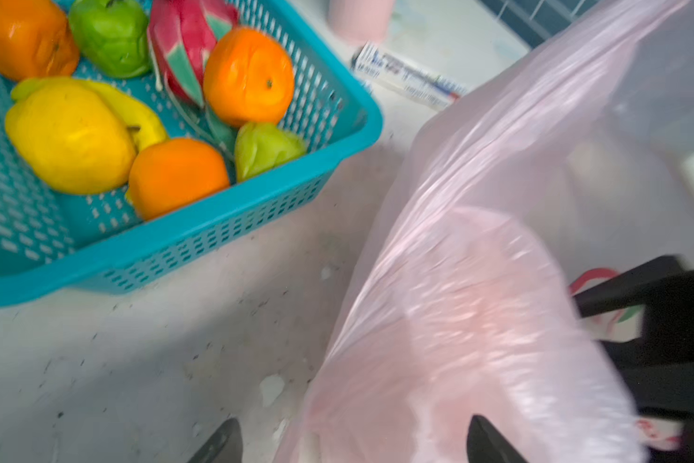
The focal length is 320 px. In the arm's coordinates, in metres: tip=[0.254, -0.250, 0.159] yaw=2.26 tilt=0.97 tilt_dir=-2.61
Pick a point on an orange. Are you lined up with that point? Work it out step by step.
Orange: at (177, 174)
Going straight down, the gripper lands at: (300, 431)
Gap right in the picture ~ -0.109 m
Gap up in the picture ~ 0.162 m
Picture right, in the arm's axes = (cos(yaw), sin(yaw)) = (cos(2.26), sin(2.26)) = (-0.636, 0.772)
Picture up, in the arm's axes = (-sin(yaw), cos(yaw)) = (-0.772, -0.636)
Move = gap right * picture right + gap up * picture up = -0.109 * (-0.636, 0.772) + 0.162 * (-0.772, -0.636) = (-0.056, -0.187) m
Target = tip + move = (0.254, -0.250) + (-0.056, -0.187) = (0.198, -0.437) m
Distance to move = sqrt((-0.056)**2 + (-0.187)**2) = 0.195 m
Lined up (within 0.02 m)? 0.195 >= 0.02, so no
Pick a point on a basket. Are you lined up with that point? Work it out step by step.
Basket: at (8, 240)
Going straight down, the gripper lands at: (300, 431)
Gap right in the picture ~ -0.178 m
Gap up in the picture ~ 0.092 m
Picture right, in the arm's axes = (cos(yaw), sin(yaw)) = (cos(2.26), sin(2.26)) = (-0.636, 0.772)
Picture up, in the arm's axes = (-sin(yaw), cos(yaw)) = (-0.772, -0.636)
Move = gap right * picture right + gap up * picture up = -0.178 * (-0.636, 0.772) + 0.092 * (-0.772, -0.636) = (0.042, -0.196) m
Target = tip + move = (0.254, -0.250) + (0.042, -0.196) = (0.296, -0.446) m
Distance to move = sqrt(0.042**2 + (-0.196)**2) = 0.200 m
Lined up (within 0.02 m)? 0.200 >= 0.02, so no
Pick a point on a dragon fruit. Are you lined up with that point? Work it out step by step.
Dragon fruit: at (193, 17)
Going straight down, the gripper lands at: (300, 431)
Gap right in the picture ~ -0.120 m
Gap up in the picture ~ 0.298 m
Picture right, in the arm's axes = (cos(yaw), sin(yaw)) = (cos(2.26), sin(2.26)) = (-0.636, 0.772)
Picture up, in the arm's axes = (-sin(yaw), cos(yaw)) = (-0.772, -0.636)
Move = gap right * picture right + gap up * picture up = -0.120 * (-0.636, 0.772) + 0.298 * (-0.772, -0.636) = (-0.154, -0.282) m
Target = tip + move = (0.254, -0.250) + (-0.154, -0.282) = (0.100, -0.532) m
Distance to move = sqrt((-0.154)**2 + (-0.282)**2) = 0.321 m
Lined up (within 0.02 m)? 0.321 >= 0.02, so no
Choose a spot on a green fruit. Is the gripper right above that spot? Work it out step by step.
Green fruit: at (108, 19)
Going straight down, the gripper lands at: (300, 431)
Gap right in the picture ~ -0.200 m
Gap up in the picture ~ 0.314 m
Picture right, in the arm's axes = (cos(yaw), sin(yaw)) = (cos(2.26), sin(2.26)) = (-0.636, 0.772)
Picture up, in the arm's axes = (-sin(yaw), cos(yaw)) = (-0.772, -0.636)
Move = gap right * picture right + gap up * picture up = -0.200 * (-0.636, 0.772) + 0.314 * (-0.772, -0.636) = (-0.115, -0.354) m
Target = tip + move = (0.254, -0.250) + (-0.115, -0.354) = (0.139, -0.604) m
Distance to move = sqrt((-0.115)**2 + (-0.354)**2) = 0.372 m
Lined up (within 0.02 m)? 0.372 >= 0.02, so no
